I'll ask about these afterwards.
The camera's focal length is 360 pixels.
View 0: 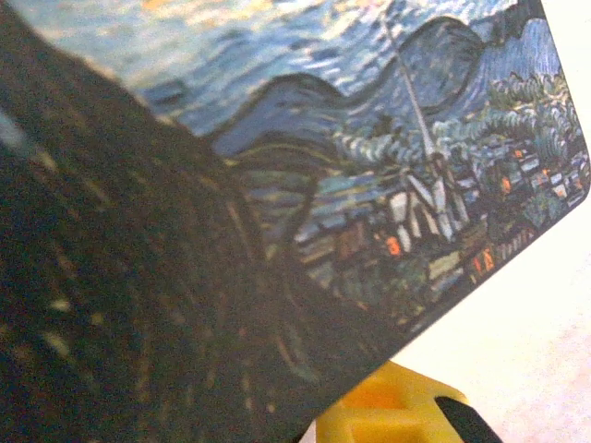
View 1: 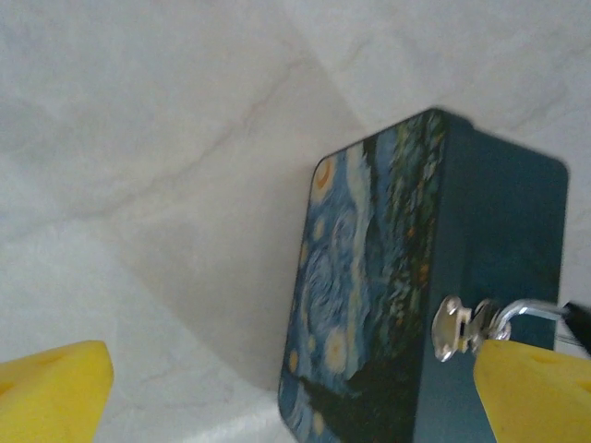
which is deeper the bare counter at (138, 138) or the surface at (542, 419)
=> bare counter at (138, 138)
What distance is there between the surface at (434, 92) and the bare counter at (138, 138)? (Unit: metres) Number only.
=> 0.233
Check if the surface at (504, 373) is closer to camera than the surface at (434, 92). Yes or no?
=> yes
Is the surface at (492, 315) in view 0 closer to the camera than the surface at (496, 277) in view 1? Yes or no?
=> no
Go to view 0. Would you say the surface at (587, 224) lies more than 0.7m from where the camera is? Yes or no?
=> no
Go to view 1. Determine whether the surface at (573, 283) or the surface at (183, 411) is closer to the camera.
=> surface at (183, 411)
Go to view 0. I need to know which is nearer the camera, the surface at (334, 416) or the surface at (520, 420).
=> surface at (334, 416)
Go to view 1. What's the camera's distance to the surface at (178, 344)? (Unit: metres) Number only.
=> 0.228
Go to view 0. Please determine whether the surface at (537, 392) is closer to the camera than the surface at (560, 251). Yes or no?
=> yes
